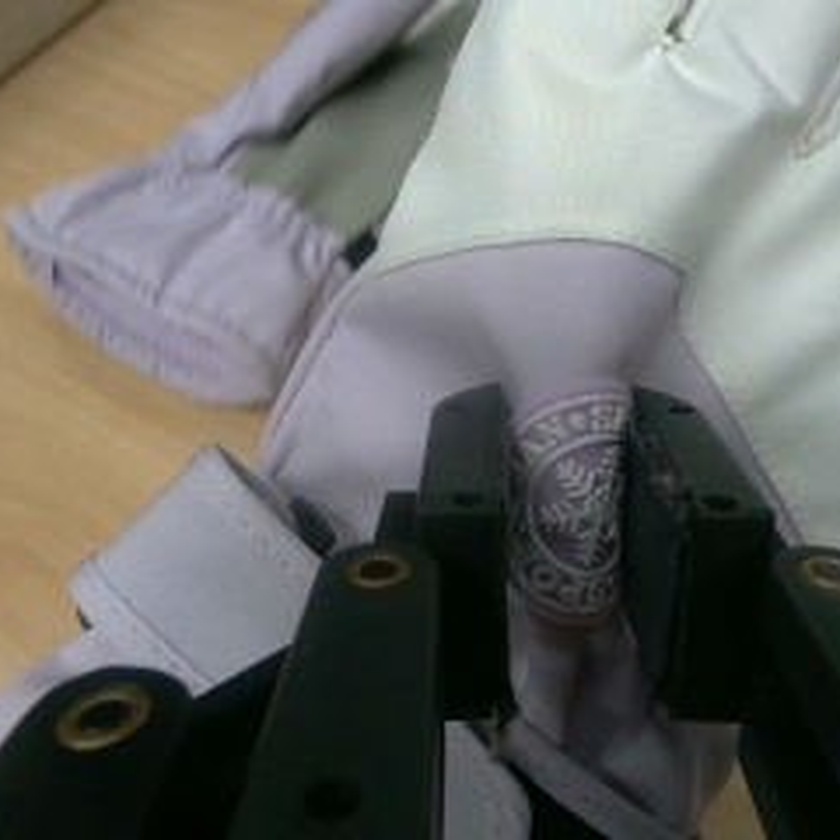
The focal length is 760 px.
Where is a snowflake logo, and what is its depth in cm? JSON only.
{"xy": [572, 509], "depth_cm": 9.5}
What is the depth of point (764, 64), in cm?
9.6
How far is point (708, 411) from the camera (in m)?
0.114
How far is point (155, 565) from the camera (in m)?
0.095
